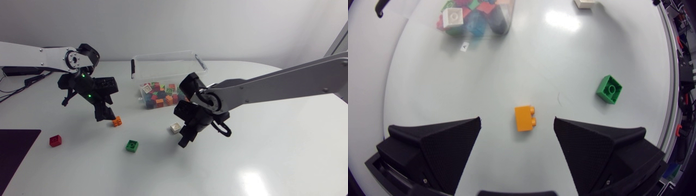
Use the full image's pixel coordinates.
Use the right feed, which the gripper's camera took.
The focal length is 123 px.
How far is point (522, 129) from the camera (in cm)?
15.1
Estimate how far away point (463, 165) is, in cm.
7.0
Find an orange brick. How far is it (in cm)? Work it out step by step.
Position in the image: (525, 118)
Endpoints: (524, 105), (526, 130)
Size in the image = sqrt((526 - 524)^2 + (130 - 105)^2) = 25 px
Actual size: about 3.2 cm
Depth = focal length * actual size / size in the image = 123 * 3.2 / 25 = 15.7 cm
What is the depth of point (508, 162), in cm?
18.1
